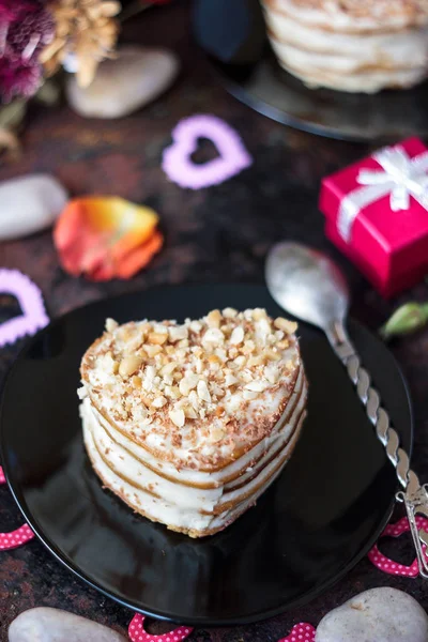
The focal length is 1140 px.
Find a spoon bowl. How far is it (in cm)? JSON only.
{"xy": [307, 285], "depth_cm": 51.0}
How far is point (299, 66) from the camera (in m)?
0.579
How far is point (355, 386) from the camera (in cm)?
48.2
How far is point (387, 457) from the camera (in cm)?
45.9
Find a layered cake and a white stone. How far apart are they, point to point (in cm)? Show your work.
Layered cake: at (193, 413), depth: about 42.0 cm
White stone: at (124, 82), depth: about 61.2 cm
Difference across the image: about 16.6 cm
Depth difference = 61.2 - 42.0 = 19.2 cm
Straight-line distance = sqrt(difference across the image^2 + depth difference^2) = sqrt(16.6^2 + 19.2^2) = 25.4 cm
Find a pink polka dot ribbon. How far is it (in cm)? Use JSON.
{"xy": [147, 637], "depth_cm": 43.4}
